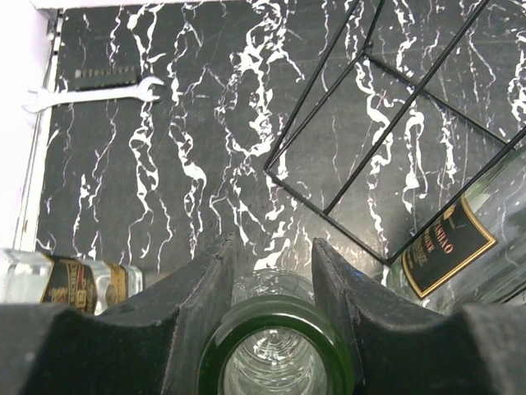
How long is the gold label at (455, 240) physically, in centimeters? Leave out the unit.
7.5

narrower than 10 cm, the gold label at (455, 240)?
yep

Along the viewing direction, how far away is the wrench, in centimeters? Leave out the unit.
42.8

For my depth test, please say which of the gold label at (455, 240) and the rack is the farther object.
rack

